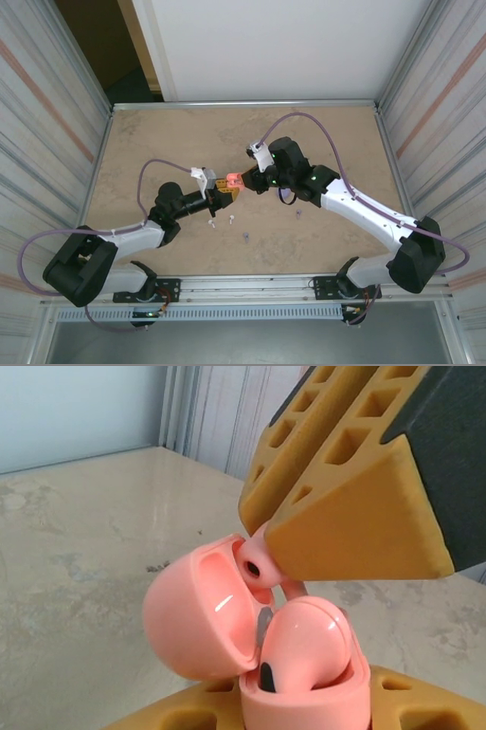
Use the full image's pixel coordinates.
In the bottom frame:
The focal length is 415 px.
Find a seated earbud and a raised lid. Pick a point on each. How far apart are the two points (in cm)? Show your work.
Seated earbud: pixel (304, 643), depth ≈ 6.5 cm
Raised lid: pixel (198, 611), depth ≈ 5.8 cm
Gap in the image plane ≈ 1.6 cm
Depth gap = 6.5 - 5.8 = 0.7 cm
Straight-line distance = √(gap in the image plane² + depth gap²) = √(1.6² + 0.7²) = 1.7 cm
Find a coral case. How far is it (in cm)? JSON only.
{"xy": [304, 728], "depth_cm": 5.8}
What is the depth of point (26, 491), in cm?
52.0
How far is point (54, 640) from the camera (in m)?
0.330
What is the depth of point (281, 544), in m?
0.094
